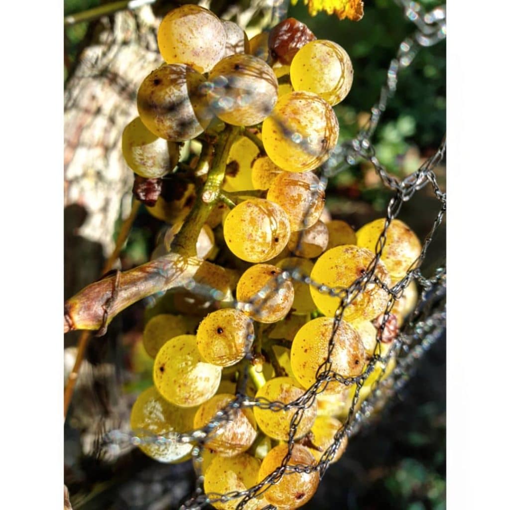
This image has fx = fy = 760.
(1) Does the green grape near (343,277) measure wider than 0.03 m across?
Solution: No.
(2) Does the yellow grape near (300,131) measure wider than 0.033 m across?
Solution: No.
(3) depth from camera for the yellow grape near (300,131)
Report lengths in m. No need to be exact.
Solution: ~0.14 m.
